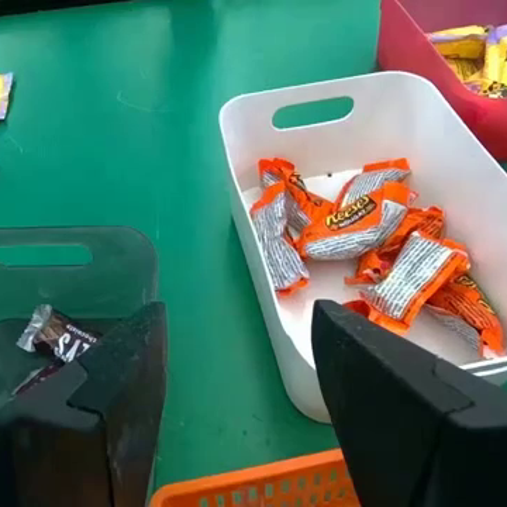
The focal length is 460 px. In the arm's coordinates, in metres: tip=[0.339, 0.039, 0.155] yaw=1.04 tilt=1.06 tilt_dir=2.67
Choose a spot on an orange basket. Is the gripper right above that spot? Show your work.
Orange basket: at (306, 480)
Where the gripper would land: (242, 488)
Gap right in the image ≈ 0.027 m
Gap up in the image ≈ -0.008 m
Image right, in the arm's axes = (cos(yaw), sin(yaw)) = (cos(1.04), sin(1.04)) = (0.506, 0.862)
Image up, in the arm's axes = (-sin(yaw), cos(yaw)) = (-0.862, 0.506)
Move = gap right × image right + gap up × image up = 0.027 × (0.506, 0.862) + (-0.008) × (-0.862, 0.506) = (0.021, 0.019) m
Goal = tip + move = (0.339, 0.039) + (0.021, 0.019) = (0.360, 0.058) m
Length of the move = √(0.021² + 0.019²) = 0.028 m
Lined up (within 0.02 m)? 0.028 ≥ 0.02, so no
